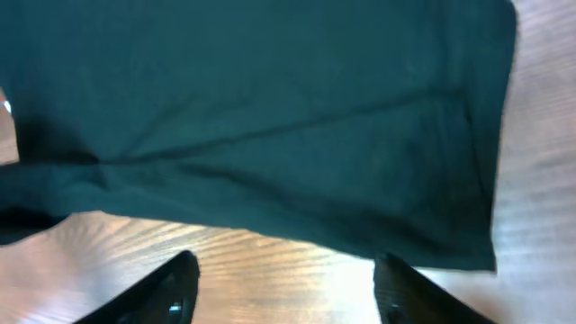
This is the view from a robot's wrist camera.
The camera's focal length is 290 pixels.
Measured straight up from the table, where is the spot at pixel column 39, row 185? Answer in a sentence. Relative to the table, the height of the spot at pixel column 39, row 185 is 4.6 cm.
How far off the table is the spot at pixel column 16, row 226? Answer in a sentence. Measured up from the table, the spot at pixel column 16, row 226 is at 6.9 cm.
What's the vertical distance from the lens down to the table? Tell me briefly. The lens's height over the table is 21.0 cm.
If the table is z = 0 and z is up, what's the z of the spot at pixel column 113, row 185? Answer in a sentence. Relative to the table, the height of the spot at pixel column 113, row 185 is 2.0 cm.
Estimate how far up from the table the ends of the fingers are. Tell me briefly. The fingertips are 13.9 cm off the table.
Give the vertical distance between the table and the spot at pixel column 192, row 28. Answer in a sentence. The spot at pixel column 192, row 28 is 0.0 cm above the table.
